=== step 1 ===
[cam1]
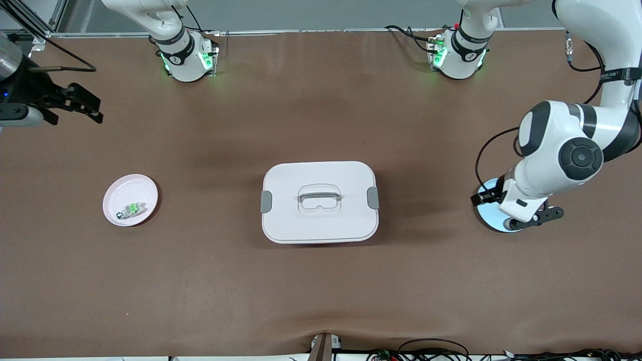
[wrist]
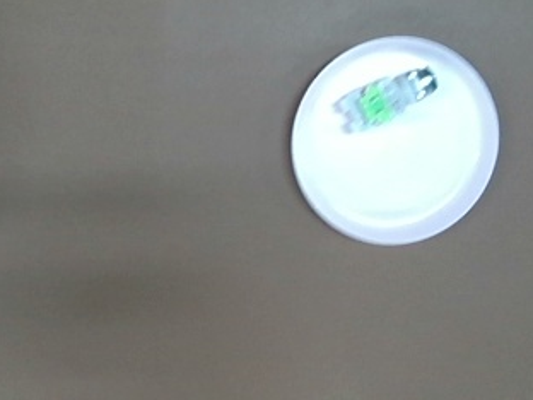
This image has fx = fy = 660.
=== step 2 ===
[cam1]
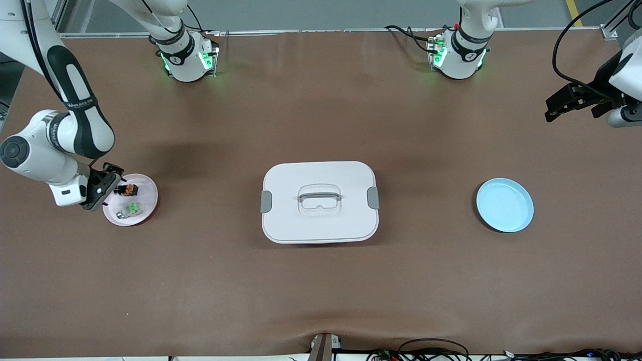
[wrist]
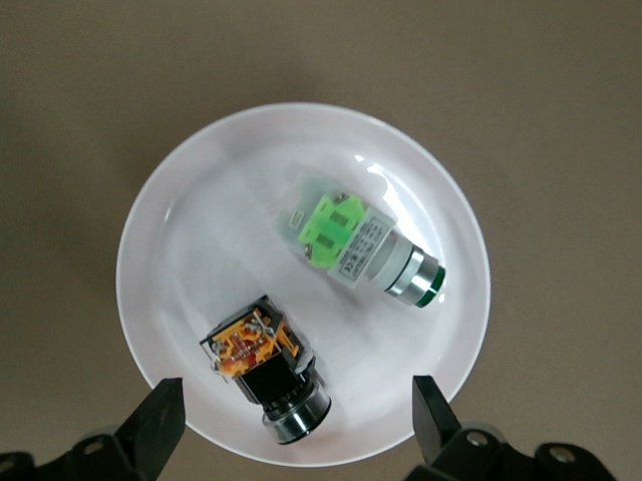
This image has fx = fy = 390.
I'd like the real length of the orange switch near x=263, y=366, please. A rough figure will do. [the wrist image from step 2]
3 inches
